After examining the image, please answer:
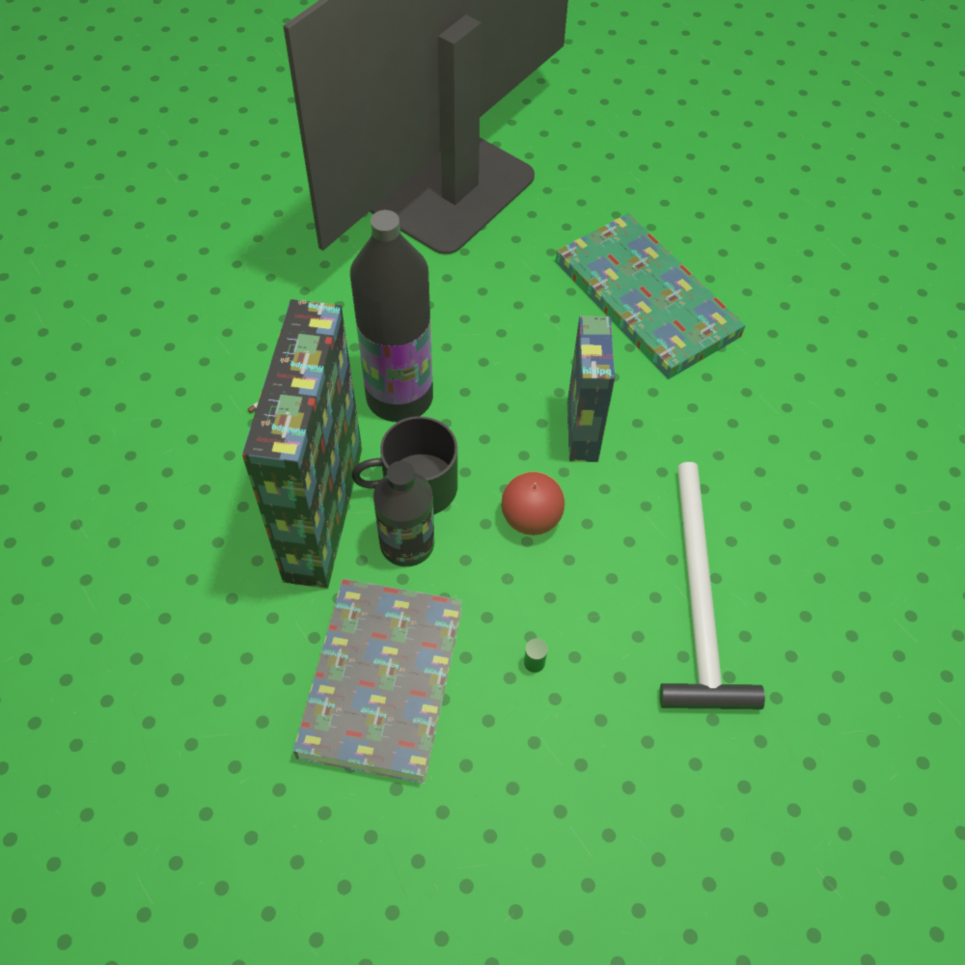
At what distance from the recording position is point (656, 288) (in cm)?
147.4

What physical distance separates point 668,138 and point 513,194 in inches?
10.84

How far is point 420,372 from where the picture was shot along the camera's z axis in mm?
1313

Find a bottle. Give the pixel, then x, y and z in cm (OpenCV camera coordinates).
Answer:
(393, 321), at (-10.0, -18.0, 121.4)

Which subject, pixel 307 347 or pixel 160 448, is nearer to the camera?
pixel 307 347

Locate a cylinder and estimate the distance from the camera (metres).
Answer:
(536, 655), 1.178 metres

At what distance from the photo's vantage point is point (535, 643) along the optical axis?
3.891ft

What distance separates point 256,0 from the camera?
182.6 cm

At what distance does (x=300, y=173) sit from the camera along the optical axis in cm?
161.4

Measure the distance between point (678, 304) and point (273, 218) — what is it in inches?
23.34

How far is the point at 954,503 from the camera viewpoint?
1334mm

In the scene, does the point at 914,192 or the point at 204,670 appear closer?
the point at 204,670

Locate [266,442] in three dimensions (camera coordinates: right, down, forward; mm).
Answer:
(-206, -38, 1035)

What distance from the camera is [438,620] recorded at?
121.1 centimetres

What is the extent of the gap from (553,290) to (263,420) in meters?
0.587

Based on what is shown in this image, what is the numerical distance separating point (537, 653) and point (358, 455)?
13.58 inches

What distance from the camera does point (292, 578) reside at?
1249 mm

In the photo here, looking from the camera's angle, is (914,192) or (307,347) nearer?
(307,347)

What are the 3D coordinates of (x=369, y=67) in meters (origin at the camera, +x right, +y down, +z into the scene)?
(-0.133, -0.487, 1.272)
